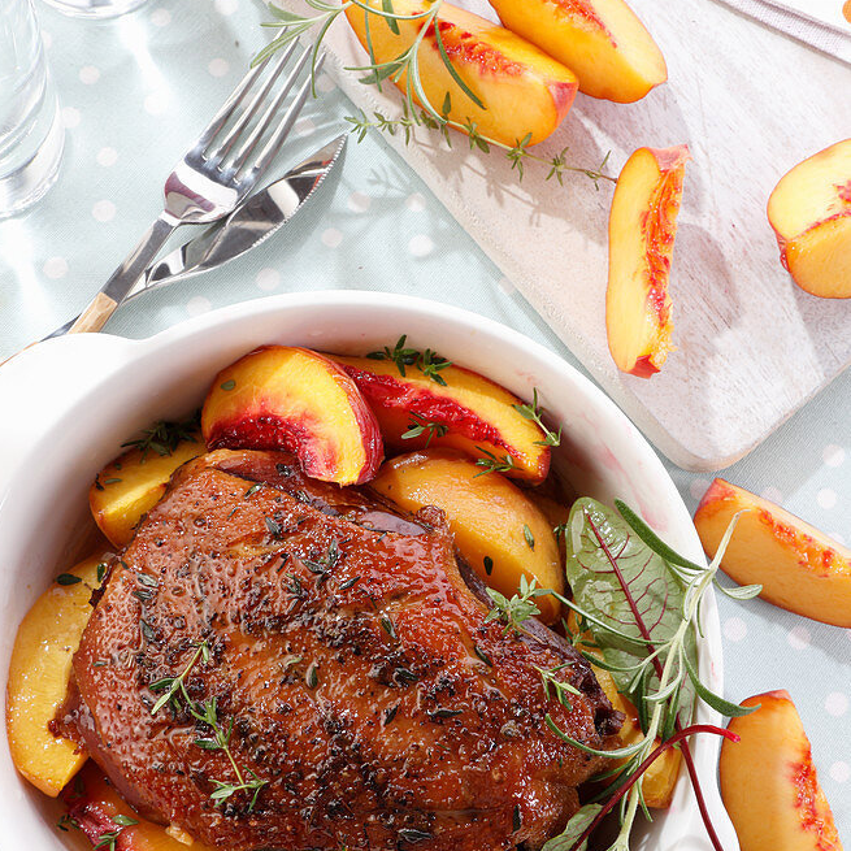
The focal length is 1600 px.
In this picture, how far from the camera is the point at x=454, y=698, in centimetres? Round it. 40 centimetres.
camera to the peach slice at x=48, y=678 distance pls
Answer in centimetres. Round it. 44 centimetres.
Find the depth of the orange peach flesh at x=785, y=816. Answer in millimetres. 497 millimetres.
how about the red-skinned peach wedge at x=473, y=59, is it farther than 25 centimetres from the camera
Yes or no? Yes.
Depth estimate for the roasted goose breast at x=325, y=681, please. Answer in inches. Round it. 16 inches.
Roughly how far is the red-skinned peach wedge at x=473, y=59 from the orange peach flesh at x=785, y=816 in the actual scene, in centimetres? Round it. 26 centimetres.
